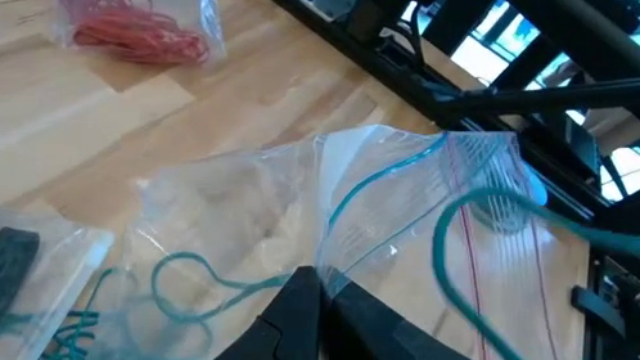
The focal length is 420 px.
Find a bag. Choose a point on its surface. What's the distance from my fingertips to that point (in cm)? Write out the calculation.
Where the fingertips would meet: at (304, 287), depth ≈ 11.0 cm
Bag: at (147, 19), depth ≈ 36.5 cm
Ahead = object depth − fingertip depth = 36.5 − 11.0 = 25.5 cm
Right of the fingertips ≈ -11.5 cm
Down from the fingertips ≈ -19.1 cm
Straight-line distance = √(ahead² + right² + down²) = √(25.5² + (-11.5)² + (-19.1)²) = 33.9 cm
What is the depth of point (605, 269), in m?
0.458
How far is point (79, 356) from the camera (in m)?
0.224
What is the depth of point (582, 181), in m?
0.493
